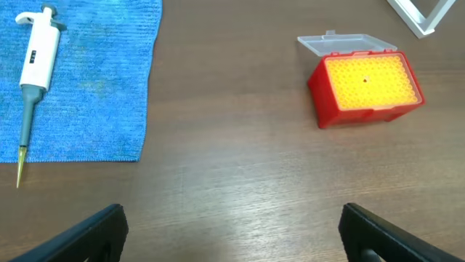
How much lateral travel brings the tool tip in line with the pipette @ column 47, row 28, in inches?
left by 11.0 inches
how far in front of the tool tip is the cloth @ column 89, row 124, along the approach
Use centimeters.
approx. 20.6 centimeters
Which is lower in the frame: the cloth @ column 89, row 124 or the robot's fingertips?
the robot's fingertips
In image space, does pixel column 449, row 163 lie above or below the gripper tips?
above
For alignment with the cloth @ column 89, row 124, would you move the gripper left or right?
left
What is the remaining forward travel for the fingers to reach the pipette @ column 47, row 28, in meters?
approx. 0.282 meters
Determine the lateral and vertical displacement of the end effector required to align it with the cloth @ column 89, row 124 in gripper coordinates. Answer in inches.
left by 7.9 inches, then down by 2.3 inches
